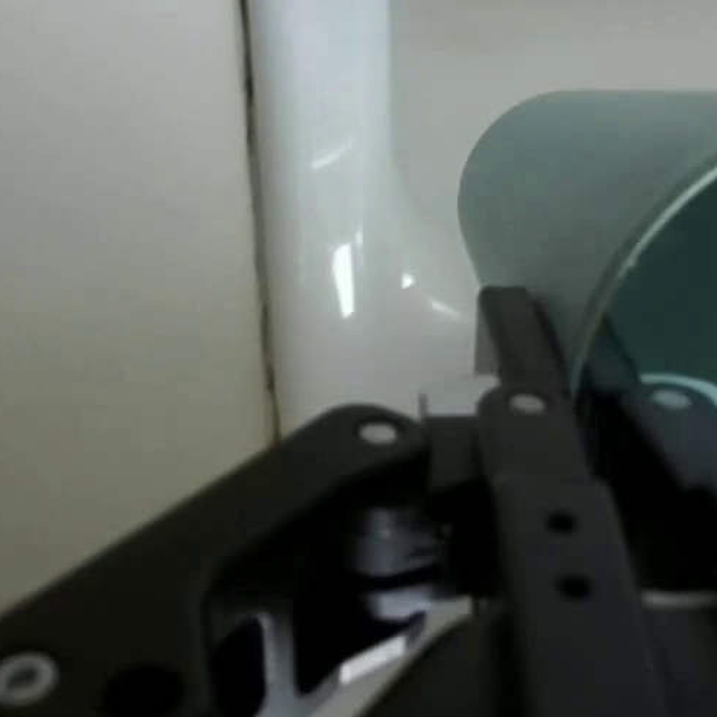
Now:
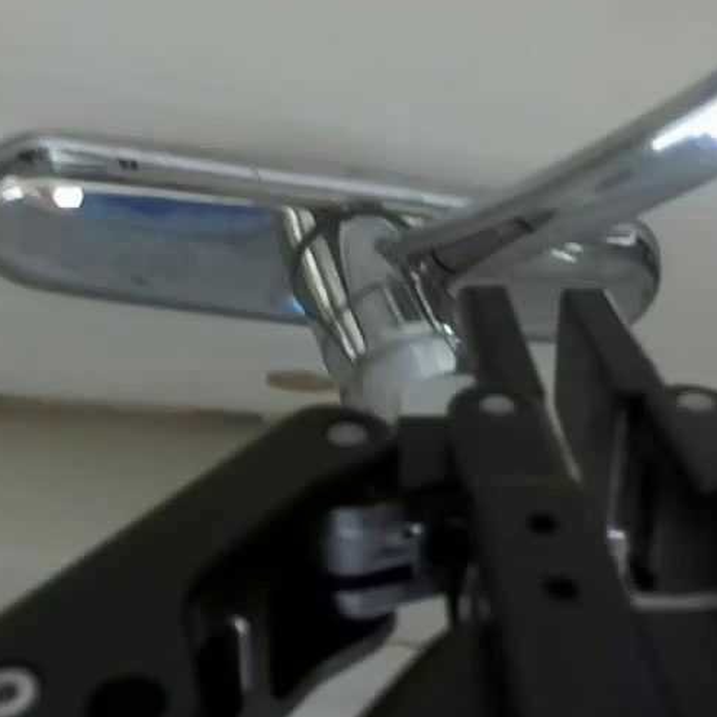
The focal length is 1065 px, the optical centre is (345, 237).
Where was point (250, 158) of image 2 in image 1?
out of view
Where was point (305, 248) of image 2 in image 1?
out of view
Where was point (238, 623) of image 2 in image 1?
on the gripper
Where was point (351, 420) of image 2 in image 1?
on the gripper
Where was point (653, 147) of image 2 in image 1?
out of view
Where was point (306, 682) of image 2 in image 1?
on the gripper
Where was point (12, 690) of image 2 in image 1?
on the gripper
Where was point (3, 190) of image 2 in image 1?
out of view
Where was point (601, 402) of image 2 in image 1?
on the gripper
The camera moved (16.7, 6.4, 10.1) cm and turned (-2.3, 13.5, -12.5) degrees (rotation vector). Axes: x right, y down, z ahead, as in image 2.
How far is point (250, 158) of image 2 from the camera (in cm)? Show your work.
Match in image 1: out of view, so can't triangulate
Estimated depth ~ 36.2 cm
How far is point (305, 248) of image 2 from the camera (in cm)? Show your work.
Match in image 1: out of view, so can't triangulate
Estimated depth ~ 35.8 cm
